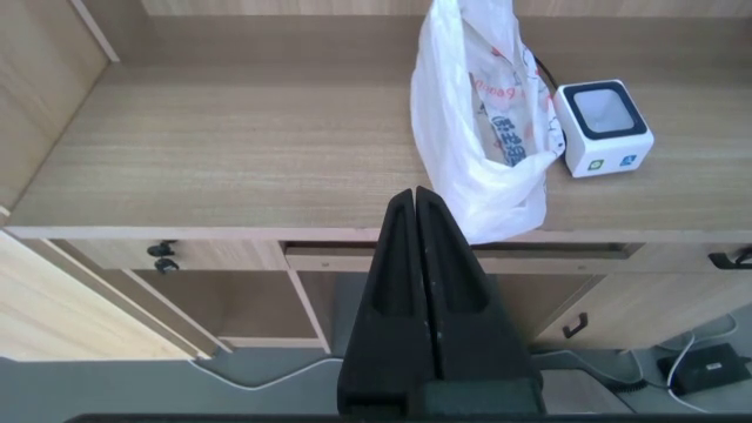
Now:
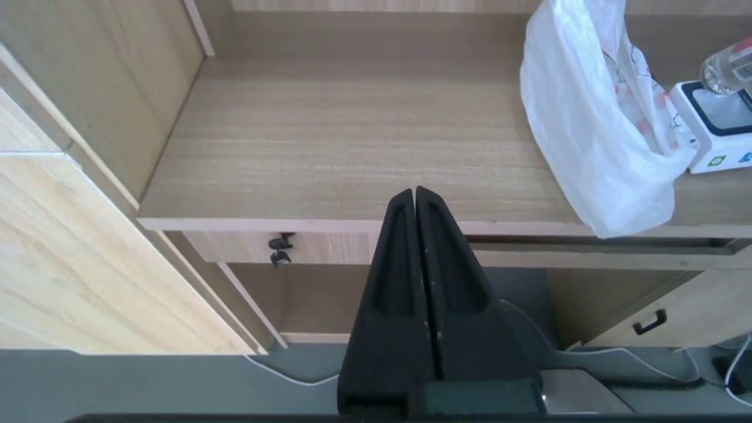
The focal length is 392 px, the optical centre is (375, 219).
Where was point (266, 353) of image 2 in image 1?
[208, 357]
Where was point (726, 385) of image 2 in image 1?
[668, 387]
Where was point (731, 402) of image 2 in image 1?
[674, 403]
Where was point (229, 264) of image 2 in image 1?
[135, 271]
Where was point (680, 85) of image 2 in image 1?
[563, 88]
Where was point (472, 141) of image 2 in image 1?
[360, 146]
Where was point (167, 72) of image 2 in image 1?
[52, 79]
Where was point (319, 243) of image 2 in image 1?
[206, 250]
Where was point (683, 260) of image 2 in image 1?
[580, 264]
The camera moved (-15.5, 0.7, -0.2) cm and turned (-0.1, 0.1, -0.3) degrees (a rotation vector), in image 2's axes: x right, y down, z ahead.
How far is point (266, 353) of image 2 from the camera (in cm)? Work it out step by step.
In image 1: (208, 357)
Lens distortion: small
Without the rotation = (208, 357) rotated by (0.1, -0.1, 0.3) degrees = (207, 355)
Shift in x = 207 - 266 = -59 px
Pixels from centre = 207 - 375 = -168 px
Depth = (focal length * move right - pixels from centre * move ahead) / shift = (392 * (-15.5) - (-168) * (-0.2)) / (-59) = (-6076 - 33.6) / (-59) = -6109.6 / (-59) = 103.6 cm
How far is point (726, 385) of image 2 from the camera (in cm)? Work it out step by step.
In image 1: (668, 387)
Lens distortion: small
Without the rotation = (668, 387) rotated by (0.1, -0.1, 0.3) degrees = (666, 387)
Shift in x = 666 - 726 = -60 px
Pixels from centre = 666 - 375 = 291 px
Depth = (focal length * move right - pixels from centre * move ahead) / shift = (392 * (-15.5) - 291 * (-0.2)) / (-60) = (-6076 - (-58.2)) / (-60) = -6017.8 / (-60) = 100.3 cm
